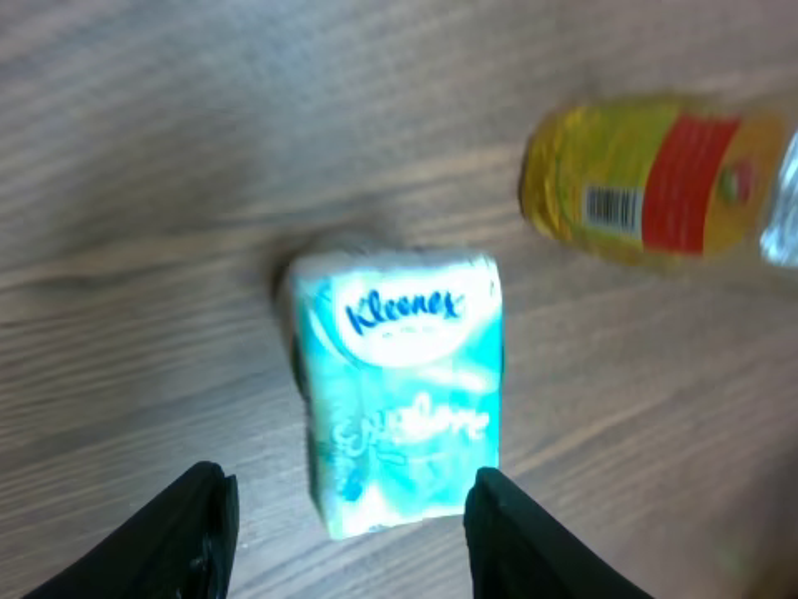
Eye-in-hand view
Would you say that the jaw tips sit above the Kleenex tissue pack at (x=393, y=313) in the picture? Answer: no
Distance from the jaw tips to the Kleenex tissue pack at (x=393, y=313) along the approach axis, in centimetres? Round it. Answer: 4
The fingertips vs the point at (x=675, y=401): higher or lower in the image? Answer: lower
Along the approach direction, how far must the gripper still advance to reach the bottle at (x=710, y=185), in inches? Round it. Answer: 3
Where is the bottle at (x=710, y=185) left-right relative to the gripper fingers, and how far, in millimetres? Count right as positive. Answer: +105
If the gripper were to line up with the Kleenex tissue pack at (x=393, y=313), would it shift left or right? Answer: right
